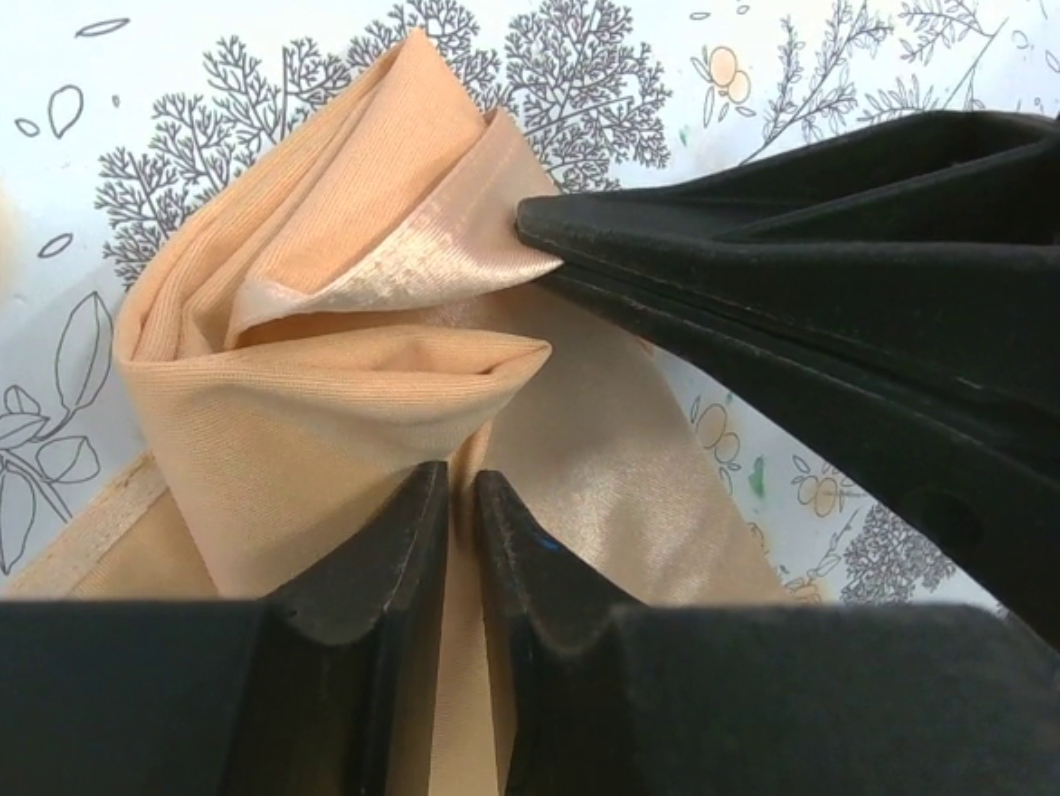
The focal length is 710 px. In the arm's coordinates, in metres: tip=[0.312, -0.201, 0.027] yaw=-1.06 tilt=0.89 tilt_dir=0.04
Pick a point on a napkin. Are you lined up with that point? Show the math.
Napkin: pixel (339, 328)
Going straight down, the gripper lands at: (454, 480)
Error right in the image ~ -0.031 m
Error up in the image ~ 0.033 m
Image right, in the arm's axes = (cos(yaw), sin(yaw)) = (cos(-1.06), sin(-1.06)) = (0.489, -0.872)
Image up, in the arm's axes = (-sin(yaw), cos(yaw)) = (0.872, 0.489)
Move = error right * image right + error up * image up = -0.031 * (0.489, -0.872) + 0.033 * (0.872, 0.489) = (0.014, 0.043) m
Goal = tip + move = (0.312, -0.201) + (0.014, 0.043) = (0.326, -0.158) m
Length of the move = sqrt(0.014**2 + 0.043**2) = 0.045 m
Lined up (within 0.02 m)? 0.045 >= 0.02, so no
